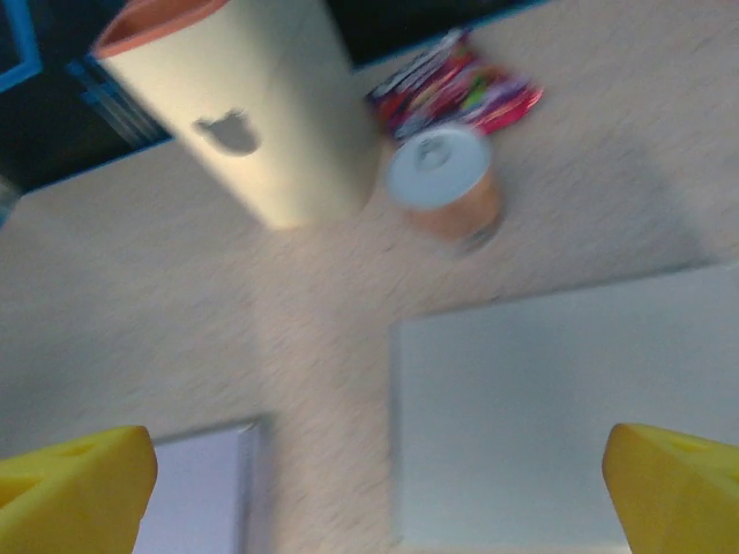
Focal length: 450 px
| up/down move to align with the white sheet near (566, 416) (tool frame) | 8.9cm down |
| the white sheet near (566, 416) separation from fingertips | 16.9cm |
